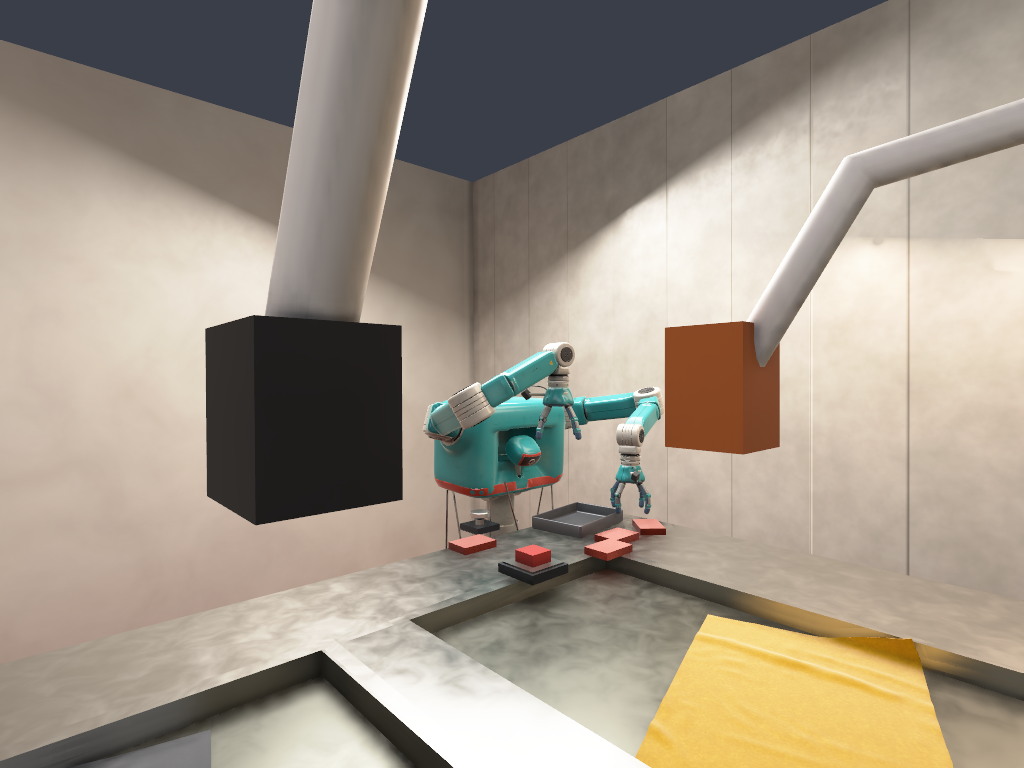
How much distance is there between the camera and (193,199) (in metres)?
2.44

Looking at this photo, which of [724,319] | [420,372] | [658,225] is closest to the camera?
[724,319]

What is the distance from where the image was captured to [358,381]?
11.61 inches

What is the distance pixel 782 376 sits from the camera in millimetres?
2092

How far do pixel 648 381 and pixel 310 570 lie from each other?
194.6 centimetres

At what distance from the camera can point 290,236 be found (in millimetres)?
270

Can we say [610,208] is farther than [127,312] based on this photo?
Yes

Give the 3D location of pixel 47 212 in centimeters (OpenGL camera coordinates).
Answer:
(-179.1, 66.1, -210.4)

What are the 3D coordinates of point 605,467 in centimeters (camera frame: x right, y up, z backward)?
(46.7, -41.7, -272.8)

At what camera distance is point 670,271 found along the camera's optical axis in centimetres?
244.6

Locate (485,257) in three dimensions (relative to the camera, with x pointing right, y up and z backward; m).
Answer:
(-0.165, 0.790, -3.409)

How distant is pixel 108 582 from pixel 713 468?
2546 millimetres

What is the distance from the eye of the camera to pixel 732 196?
2231 millimetres

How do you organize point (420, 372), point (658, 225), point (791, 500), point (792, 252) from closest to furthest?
point (792, 252), point (791, 500), point (658, 225), point (420, 372)

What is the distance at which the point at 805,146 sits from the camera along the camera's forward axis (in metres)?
2.02

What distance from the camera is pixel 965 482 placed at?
169.1 centimetres

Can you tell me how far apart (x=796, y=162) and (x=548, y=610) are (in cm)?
188.0

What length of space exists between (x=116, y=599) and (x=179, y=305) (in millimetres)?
1256

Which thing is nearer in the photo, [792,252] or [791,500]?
[792,252]

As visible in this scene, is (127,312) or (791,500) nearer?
(791,500)

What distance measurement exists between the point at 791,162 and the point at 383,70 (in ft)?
7.34

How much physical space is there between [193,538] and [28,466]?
670 millimetres

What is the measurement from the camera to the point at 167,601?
2376 mm
